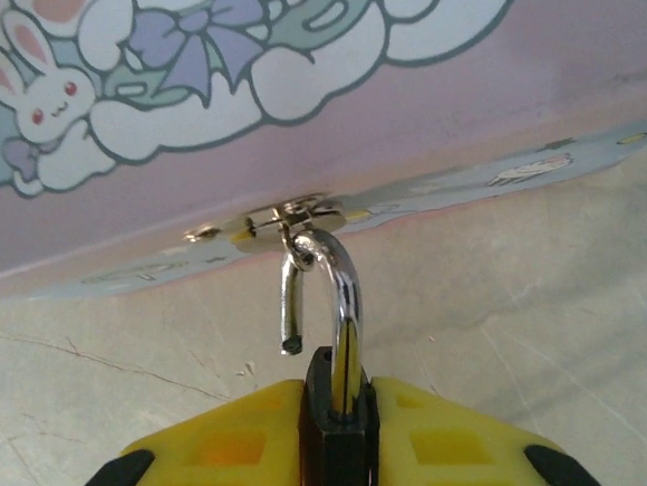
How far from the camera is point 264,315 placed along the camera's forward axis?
13.2 centimetres

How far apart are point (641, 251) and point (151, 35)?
0.393 feet

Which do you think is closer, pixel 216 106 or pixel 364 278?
pixel 216 106

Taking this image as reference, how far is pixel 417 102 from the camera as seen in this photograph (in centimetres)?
5.6

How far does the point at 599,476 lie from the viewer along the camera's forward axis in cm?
10.8

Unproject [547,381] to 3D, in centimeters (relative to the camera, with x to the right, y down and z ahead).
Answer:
(5.8, 3.6, 11.2)

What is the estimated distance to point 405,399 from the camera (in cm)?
8.0

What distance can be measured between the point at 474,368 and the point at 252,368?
0.209ft

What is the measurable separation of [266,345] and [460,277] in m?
0.060

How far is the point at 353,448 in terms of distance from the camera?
0.229 ft

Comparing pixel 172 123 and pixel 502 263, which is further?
pixel 502 263

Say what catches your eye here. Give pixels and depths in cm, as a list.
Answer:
- pastel cartoon tin [426,68]: 5.5 cm
- padlock [337,442]: 7.0 cm
- silver shackle [348,293]: 7.0 cm

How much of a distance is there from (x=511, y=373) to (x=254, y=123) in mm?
95

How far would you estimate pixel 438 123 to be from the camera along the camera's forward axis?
55 millimetres

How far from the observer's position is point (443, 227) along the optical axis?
121 millimetres

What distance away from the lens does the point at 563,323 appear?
0.368 ft

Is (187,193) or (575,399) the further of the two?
(575,399)

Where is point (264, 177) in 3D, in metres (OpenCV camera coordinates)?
(-0.008, -0.009, 0.060)
